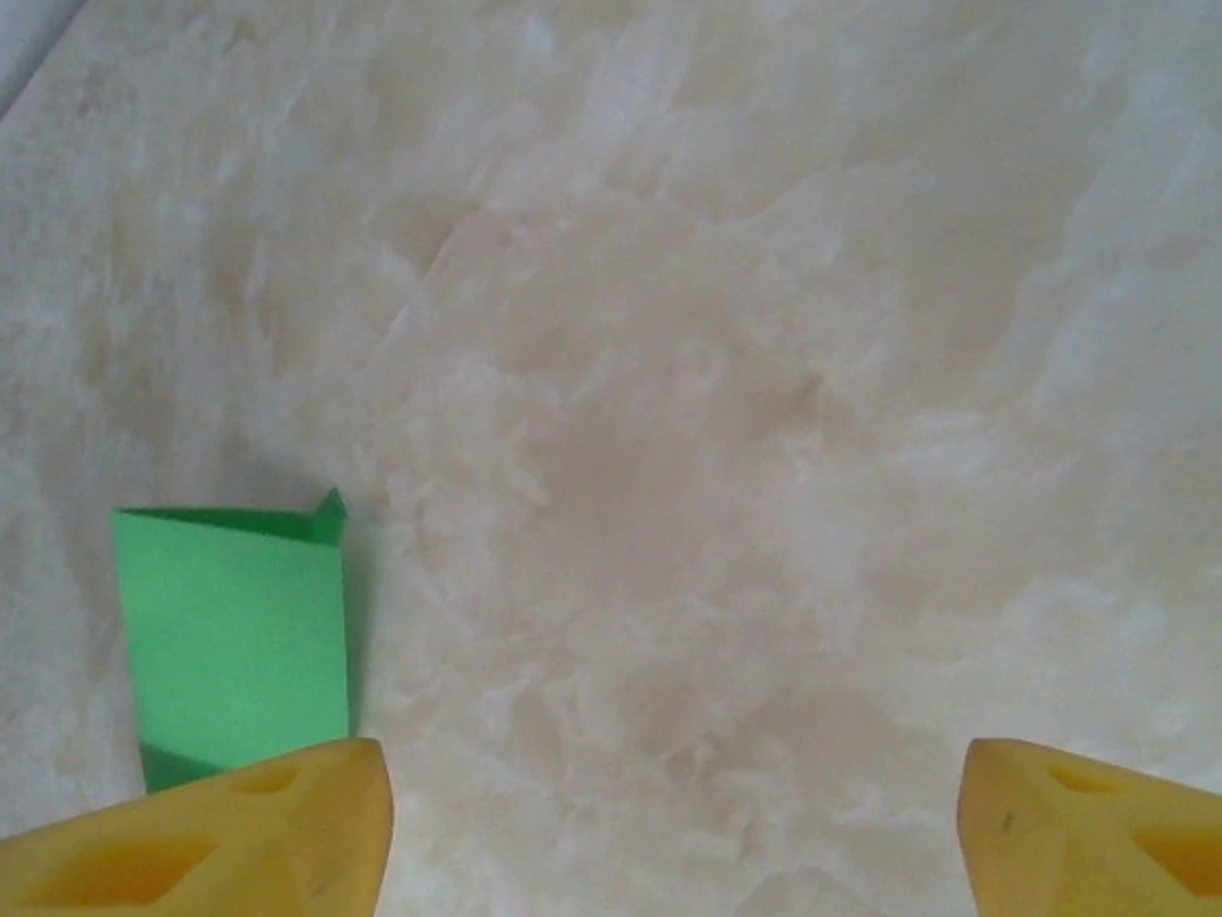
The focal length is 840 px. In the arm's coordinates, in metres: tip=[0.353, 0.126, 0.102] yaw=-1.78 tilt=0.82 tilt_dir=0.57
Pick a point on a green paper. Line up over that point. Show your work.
Green paper: at (233, 644)
Going straight down, the gripper lands at: (952, 678)
Offset right in the picture ~ -0.236 m
Offset up in the picture ~ -0.005 m, after correcting for the viewing angle (in raw pixels, the point is above the landing spot)
Picture right, in the arm's axes = (cos(yaw), sin(yaw)) = (cos(-1.78), sin(-1.78)) = (-0.208, -0.978)
Picture up, in the arm's axes = (-sin(yaw), cos(yaw)) = (0.978, -0.208)
Move = offset right * picture right + offset up * picture up = -0.236 * (-0.208, -0.978) + (-0.005) * (0.978, -0.208) = (0.044, 0.232) m
Target = tip + move = (0.353, 0.126) + (0.044, 0.232) = (0.397, 0.358) m
Length of the move = sqrt(0.044**2 + 0.232**2) = 0.236 m
Already lined up (within 0.02 m)? 0.236 >= 0.02, so no
